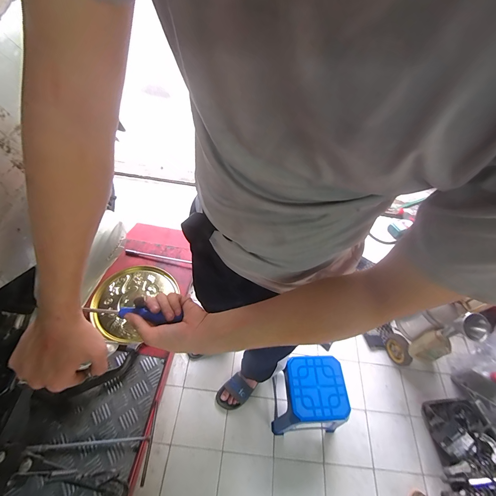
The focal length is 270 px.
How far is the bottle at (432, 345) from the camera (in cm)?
109.3
